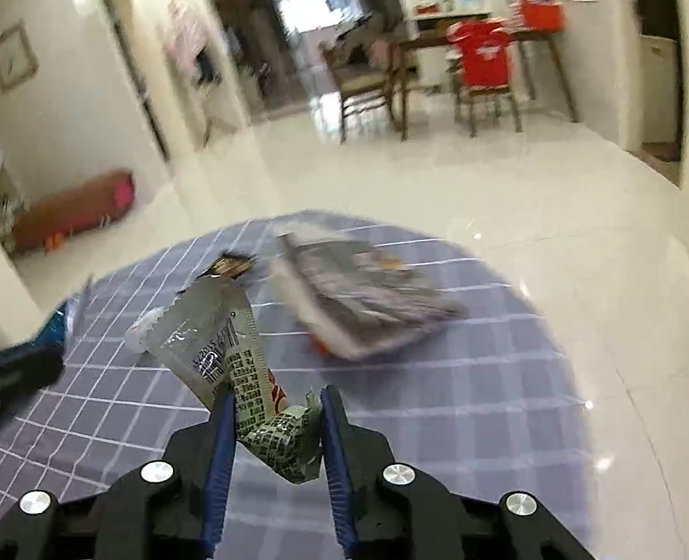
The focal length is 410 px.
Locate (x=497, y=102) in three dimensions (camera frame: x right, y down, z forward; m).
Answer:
(1.286, -1.433, 2.944)

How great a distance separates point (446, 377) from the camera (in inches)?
9.80

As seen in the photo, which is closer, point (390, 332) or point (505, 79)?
point (390, 332)

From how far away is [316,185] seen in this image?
2402mm

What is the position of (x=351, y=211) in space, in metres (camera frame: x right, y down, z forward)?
(0.037, -0.337, 2.012)

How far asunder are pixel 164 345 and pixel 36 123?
3648 mm

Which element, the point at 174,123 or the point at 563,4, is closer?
the point at 563,4

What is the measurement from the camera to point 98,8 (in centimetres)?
231.8

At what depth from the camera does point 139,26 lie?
306.7 centimetres

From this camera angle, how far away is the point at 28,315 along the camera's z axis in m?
1.54

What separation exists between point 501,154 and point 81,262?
2.81 m

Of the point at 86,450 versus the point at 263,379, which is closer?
the point at 263,379

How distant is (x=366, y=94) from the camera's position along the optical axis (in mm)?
3148

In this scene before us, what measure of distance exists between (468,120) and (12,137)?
3.76 m

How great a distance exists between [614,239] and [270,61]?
4246mm

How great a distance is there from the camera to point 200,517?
2.60 inches

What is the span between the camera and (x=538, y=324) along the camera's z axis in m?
0.27

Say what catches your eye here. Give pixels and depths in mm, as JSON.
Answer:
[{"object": "purple checked tablecloth", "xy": [508, 444], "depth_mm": 202}, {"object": "magazine", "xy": [363, 298], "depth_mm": 274}, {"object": "silver printed wrapper", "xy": [224, 351], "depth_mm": 120}]
